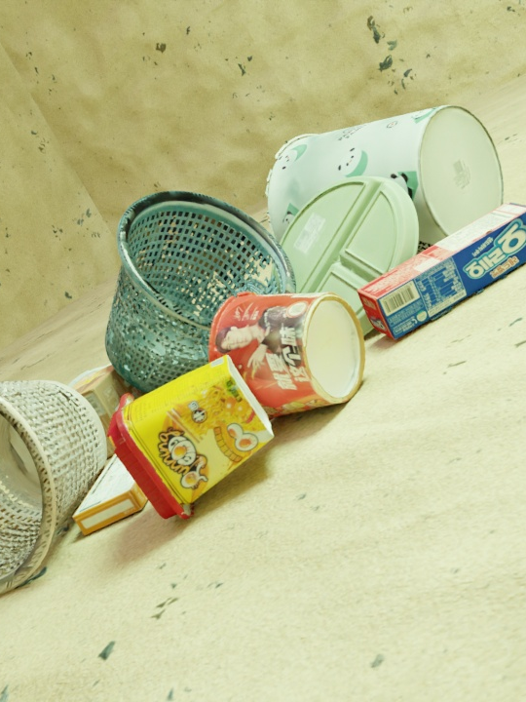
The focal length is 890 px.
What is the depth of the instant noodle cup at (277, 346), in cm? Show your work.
Edge pixels: (208, 354), (365, 354)
True span ≈ 15.7 cm
Apparent span = 365 - 208 = 157 px
Depth = focal length * true span / apparent span = 890 * 15.7 / 157 = 89.0 cm
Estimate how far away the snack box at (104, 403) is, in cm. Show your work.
Edge pixels: (69, 382), (106, 430)
True span ≈ 7.9 cm
Apparent span = sqrt((106 - 69)^2 + (430 - 382)^2) = 61 px
Depth = focal length * true span / apparent span = 890 * 7.9 / 61 = 115.3 cm
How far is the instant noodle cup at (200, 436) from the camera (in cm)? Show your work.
Edge pixels: (130, 474), (250, 389)
True span ≈ 13.6 cm
Apparent span = sqrt((250 - 130)^2 + (474 - 389)^2) = 147 px
Depth = focal length * true span / apparent span = 890 * 13.6 / 147 = 82.3 cm
